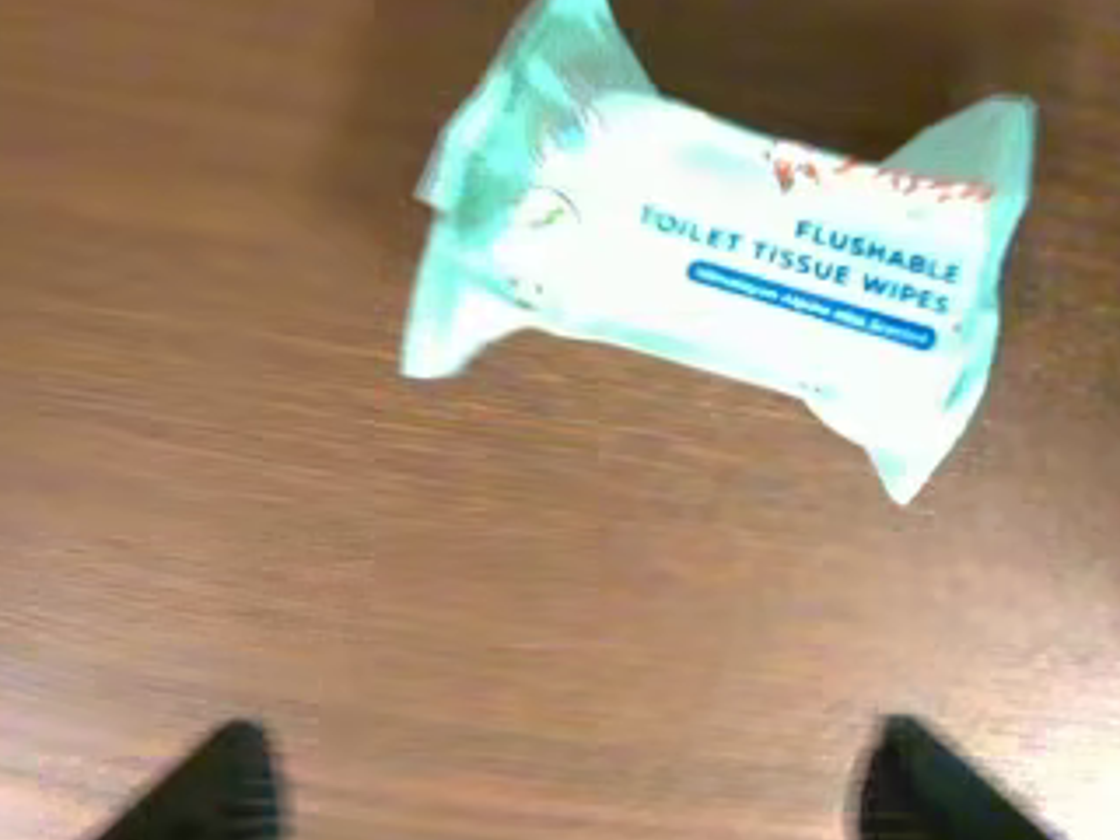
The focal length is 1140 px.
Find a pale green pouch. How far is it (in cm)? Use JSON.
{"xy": [705, 243], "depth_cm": 20.2}
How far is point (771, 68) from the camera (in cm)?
24.0
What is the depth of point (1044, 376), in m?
0.253
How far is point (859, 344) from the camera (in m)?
0.207
